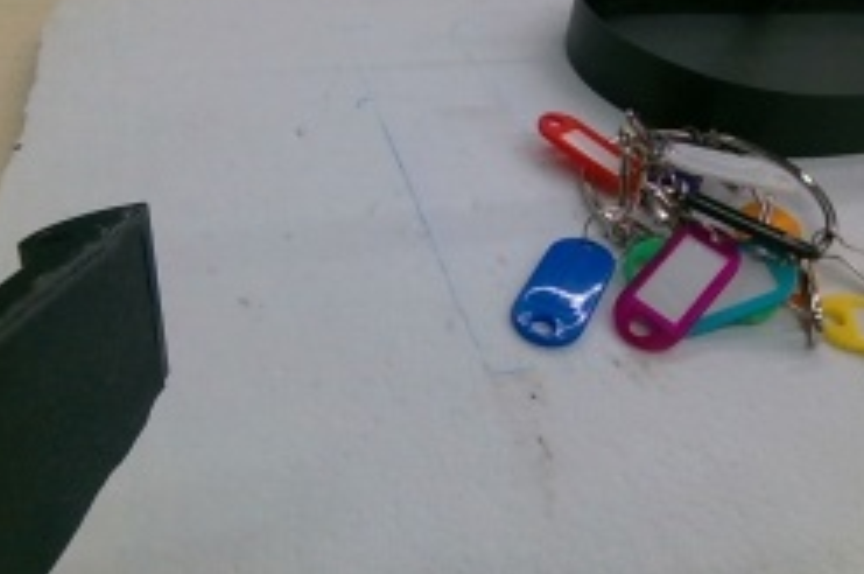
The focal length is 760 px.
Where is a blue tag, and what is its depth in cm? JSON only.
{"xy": [561, 295], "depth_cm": 22.7}
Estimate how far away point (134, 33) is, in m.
0.341
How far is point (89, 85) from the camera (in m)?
0.302
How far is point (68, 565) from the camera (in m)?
0.155
